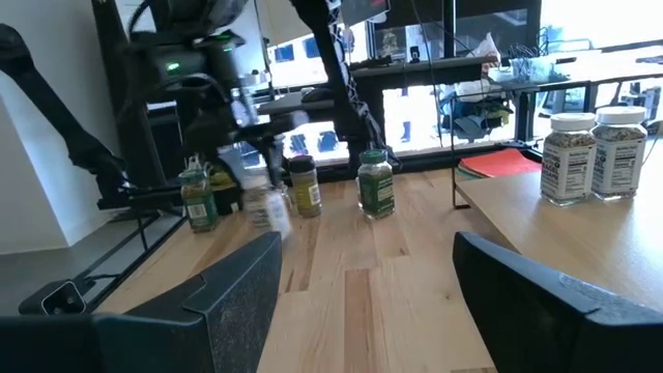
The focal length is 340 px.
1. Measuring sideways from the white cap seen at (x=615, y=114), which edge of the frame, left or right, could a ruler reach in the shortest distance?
Right.
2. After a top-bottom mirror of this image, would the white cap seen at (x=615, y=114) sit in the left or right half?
Right.
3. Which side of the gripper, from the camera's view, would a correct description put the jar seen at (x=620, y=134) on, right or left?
Right.
